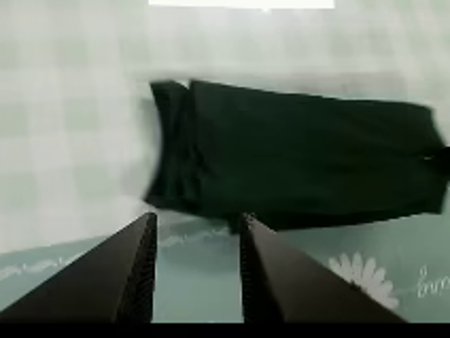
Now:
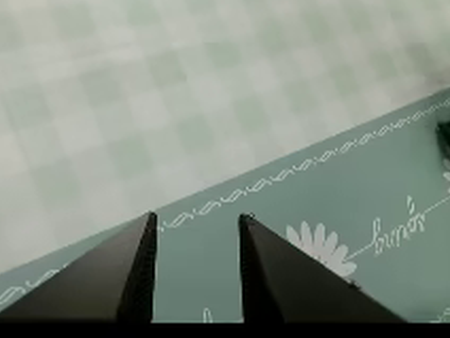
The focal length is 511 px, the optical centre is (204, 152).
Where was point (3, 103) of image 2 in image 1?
[131, 107]
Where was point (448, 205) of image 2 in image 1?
out of view
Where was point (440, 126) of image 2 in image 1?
out of view
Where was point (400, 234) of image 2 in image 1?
[444, 284]
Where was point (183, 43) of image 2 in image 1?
[277, 85]
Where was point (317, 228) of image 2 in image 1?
[368, 261]
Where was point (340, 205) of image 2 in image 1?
[392, 246]
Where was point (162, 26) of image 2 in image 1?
[262, 68]
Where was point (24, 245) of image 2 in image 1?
[129, 220]
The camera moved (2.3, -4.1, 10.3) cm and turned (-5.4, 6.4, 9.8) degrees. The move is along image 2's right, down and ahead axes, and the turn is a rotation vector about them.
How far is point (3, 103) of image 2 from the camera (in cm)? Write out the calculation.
In image 1: (131, 107)
Lens distortion: small
Corrected for the turn = (131, 107) rotated by (5.4, -6.4, -9.8) degrees = (59, 75)
Disparity in x = 59 - 3 = 56 px
Pixels from centre = 59 - 204 = -145 px
Depth = (focal length * move right - pixels from centre * move ahead) / disparity = (511 * 2.3 - (-145) * 10.3) / 56 = (1175.3 - (-1493.5)) / 56 = 2668.8 / 56 = 47.7 cm
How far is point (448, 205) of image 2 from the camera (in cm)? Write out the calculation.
In image 1: out of view, so can't triangulate
Estimated depth ≈ 67.6 cm
